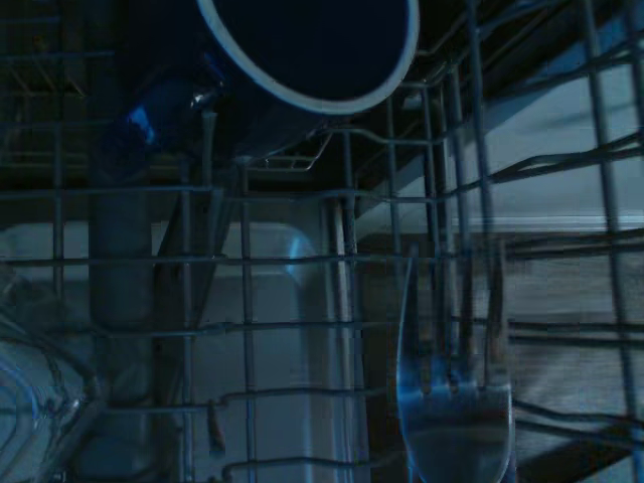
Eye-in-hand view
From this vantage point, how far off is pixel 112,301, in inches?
Estimated at 11 in.

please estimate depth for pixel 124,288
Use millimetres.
Somewhere near 276 mm.

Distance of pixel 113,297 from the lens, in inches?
Depth: 11 in.

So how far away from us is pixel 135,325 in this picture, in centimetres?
It's about 28 cm away.

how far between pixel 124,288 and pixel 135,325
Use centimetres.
It's about 2 cm.

